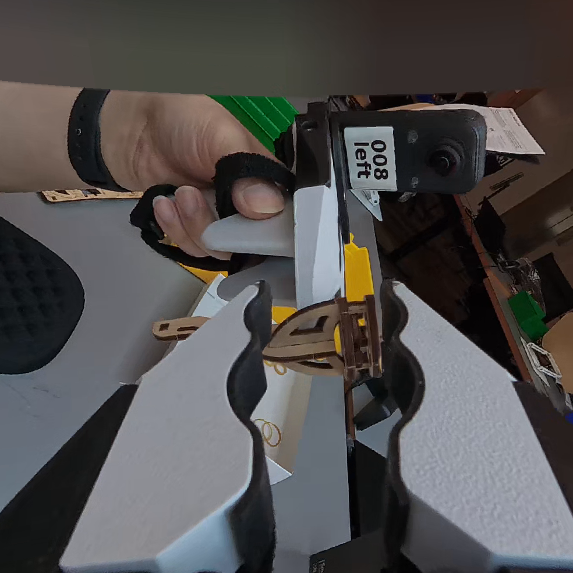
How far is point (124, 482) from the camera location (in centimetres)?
7.4

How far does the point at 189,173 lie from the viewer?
26.3 cm

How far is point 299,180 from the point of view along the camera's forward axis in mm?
201

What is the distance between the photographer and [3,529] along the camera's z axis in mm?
69

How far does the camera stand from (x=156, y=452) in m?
0.079

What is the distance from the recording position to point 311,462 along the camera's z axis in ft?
1.809

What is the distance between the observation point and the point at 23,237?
1.401 ft

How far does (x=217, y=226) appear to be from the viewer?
21.0 centimetres
